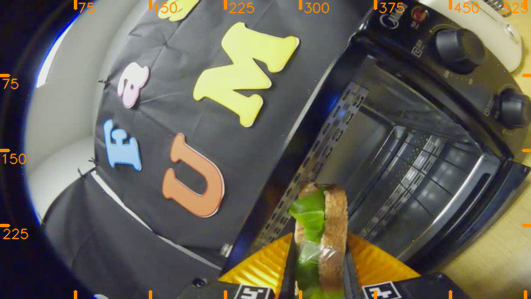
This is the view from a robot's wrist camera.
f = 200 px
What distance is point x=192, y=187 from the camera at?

Approximately 27.7 inches.

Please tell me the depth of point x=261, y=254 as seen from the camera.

Approximately 4.2 inches.

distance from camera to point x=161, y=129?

Approximately 28.9 inches.

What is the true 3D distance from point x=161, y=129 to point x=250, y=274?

Approximately 31.4 inches.

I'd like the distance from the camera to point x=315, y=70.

Approximately 20.2 inches.

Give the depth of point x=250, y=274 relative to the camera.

Approximately 3.3 inches.

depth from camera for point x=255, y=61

Approximately 22.4 inches.

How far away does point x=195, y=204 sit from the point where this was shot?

Approximately 27.7 inches.

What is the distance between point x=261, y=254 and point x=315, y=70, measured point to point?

Approximately 21.4 inches.

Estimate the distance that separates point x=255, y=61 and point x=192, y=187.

Approximately 21.4 inches.

